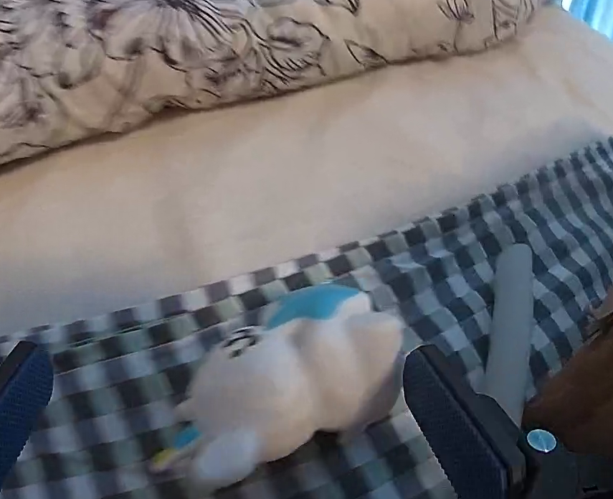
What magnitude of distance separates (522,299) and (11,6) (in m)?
0.297

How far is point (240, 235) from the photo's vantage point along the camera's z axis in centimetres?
19.9

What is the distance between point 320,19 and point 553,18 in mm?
358

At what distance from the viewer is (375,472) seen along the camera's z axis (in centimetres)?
13.8

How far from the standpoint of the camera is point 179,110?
24.8cm

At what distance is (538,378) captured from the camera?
162 millimetres

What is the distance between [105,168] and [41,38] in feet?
0.261

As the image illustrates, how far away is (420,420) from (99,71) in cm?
20.3

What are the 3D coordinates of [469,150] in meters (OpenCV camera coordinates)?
(0.099, -0.057, 0.248)

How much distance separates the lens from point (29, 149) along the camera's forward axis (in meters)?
0.197

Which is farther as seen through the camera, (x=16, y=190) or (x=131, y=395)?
(x=16, y=190)

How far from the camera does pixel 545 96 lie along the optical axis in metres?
0.298

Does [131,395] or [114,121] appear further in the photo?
[114,121]

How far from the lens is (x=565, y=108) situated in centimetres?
29.2

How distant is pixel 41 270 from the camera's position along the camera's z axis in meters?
0.175

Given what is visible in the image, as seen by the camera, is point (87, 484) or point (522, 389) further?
point (522, 389)

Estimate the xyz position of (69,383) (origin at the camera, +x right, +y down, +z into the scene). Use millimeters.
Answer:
(-85, 51, 141)

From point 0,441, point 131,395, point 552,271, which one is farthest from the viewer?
point 552,271

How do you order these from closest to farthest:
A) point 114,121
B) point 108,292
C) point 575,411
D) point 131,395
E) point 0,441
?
1. point 0,441
2. point 575,411
3. point 131,395
4. point 108,292
5. point 114,121

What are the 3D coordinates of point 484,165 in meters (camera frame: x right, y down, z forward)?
(0.105, -0.046, 0.241)

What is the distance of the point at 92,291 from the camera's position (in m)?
0.172

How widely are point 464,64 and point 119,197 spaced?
26.7cm

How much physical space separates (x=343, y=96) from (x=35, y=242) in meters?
0.199
